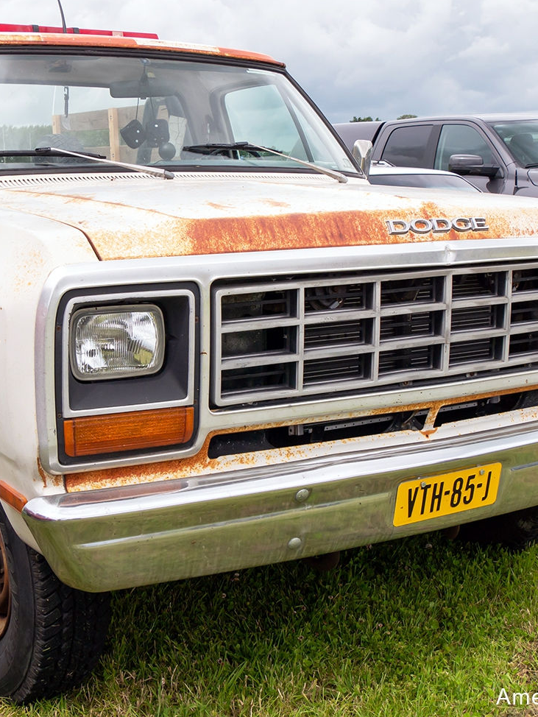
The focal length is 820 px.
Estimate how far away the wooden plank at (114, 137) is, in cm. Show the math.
Endpoints: (112, 107), (115, 160)
Actual span ≈ 20.7 cm
Span in pixels = √((115 - 112)² + (160 - 107)²) = 53 px
Distance = focal length × actual span / span in pixels = 820 × 20.7 / 53 = 320.3 cm
